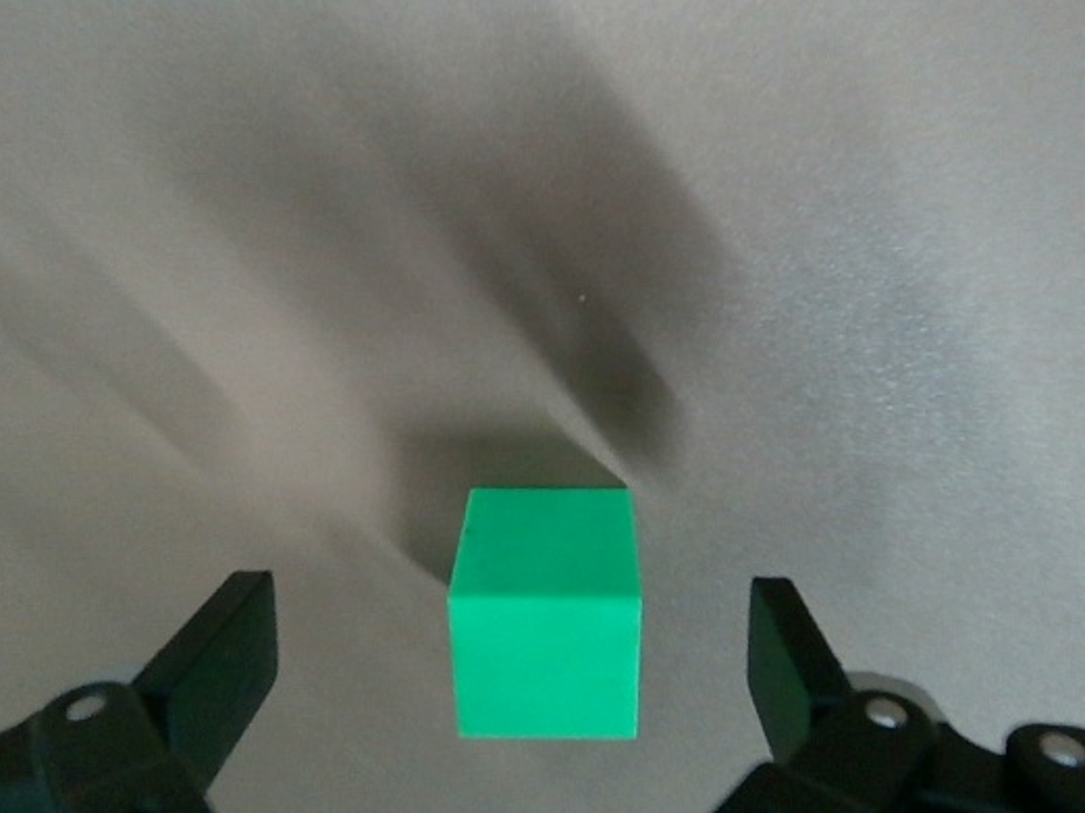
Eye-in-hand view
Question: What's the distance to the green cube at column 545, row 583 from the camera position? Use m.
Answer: It's roughly 0.137 meters from the lens.

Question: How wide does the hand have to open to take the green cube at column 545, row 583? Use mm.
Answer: It's about 32 millimeters across.

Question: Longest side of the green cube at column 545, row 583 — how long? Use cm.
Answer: 4.5 centimeters, roughly.

